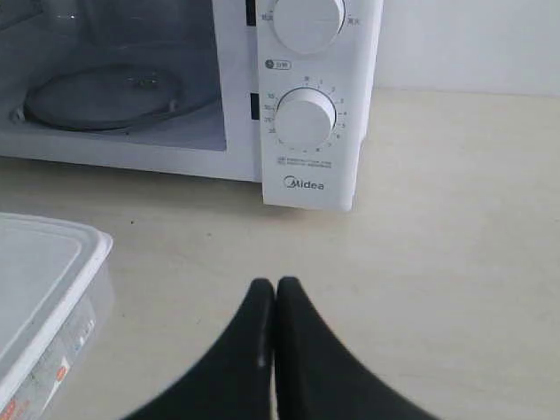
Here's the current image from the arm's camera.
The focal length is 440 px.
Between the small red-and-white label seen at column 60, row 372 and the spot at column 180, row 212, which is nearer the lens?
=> The small red-and-white label seen at column 60, row 372.
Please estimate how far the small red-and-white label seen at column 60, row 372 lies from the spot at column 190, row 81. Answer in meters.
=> Approximately 0.364 meters.
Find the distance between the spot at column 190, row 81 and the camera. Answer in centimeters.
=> Approximately 52.9 centimeters.
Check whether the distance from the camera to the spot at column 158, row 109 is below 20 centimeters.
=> No.
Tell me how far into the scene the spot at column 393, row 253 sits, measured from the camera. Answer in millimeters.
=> Approximately 376 millimeters.
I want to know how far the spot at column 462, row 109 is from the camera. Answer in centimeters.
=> Approximately 59.2 centimeters.
